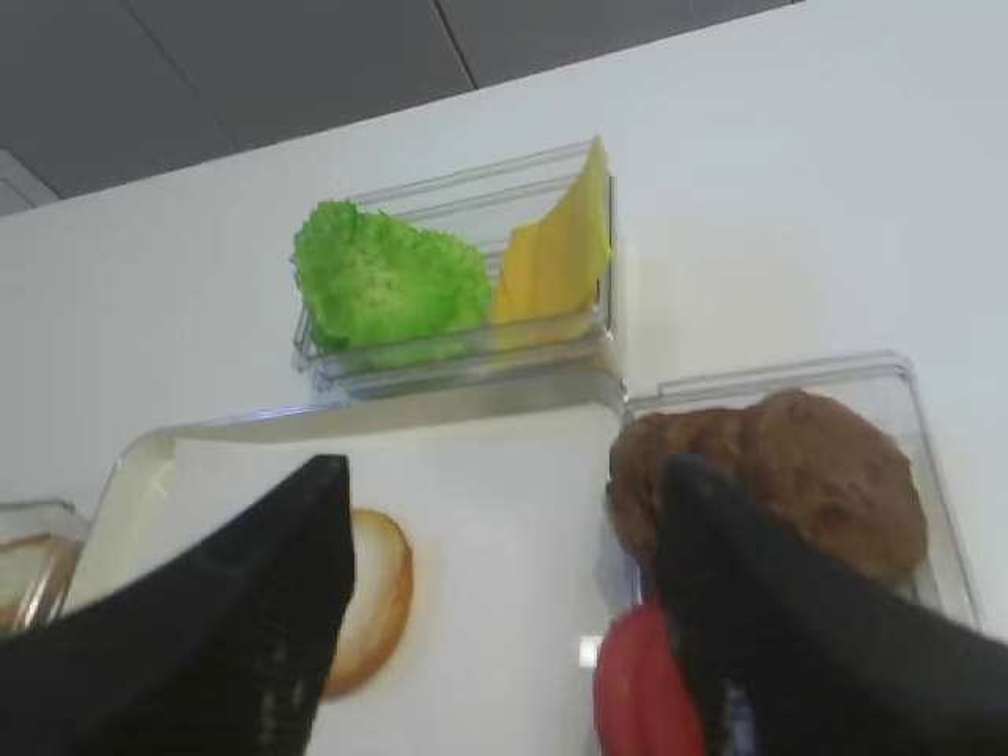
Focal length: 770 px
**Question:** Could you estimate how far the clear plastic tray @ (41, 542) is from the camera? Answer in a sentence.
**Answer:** From the lens, the clear plastic tray @ (41, 542) is about 0.521 meters away.

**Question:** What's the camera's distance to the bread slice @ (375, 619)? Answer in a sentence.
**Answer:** Looking through the camera, the bread slice @ (375, 619) is about 0.402 meters away.

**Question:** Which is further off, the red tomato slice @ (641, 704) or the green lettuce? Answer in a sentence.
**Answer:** From the camera's viewpoint, the farther of the red tomato slice @ (641, 704) and the green lettuce is the green lettuce.

